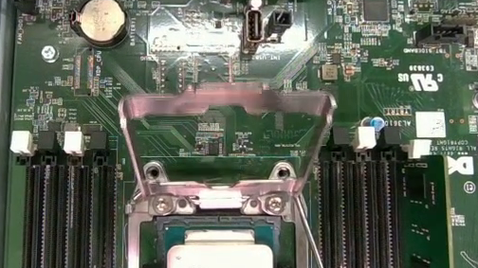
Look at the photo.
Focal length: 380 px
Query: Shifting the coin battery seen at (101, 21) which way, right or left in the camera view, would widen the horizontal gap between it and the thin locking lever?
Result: left
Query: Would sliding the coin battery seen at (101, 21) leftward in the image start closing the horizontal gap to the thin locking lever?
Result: no
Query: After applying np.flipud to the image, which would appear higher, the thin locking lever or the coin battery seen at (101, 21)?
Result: the thin locking lever
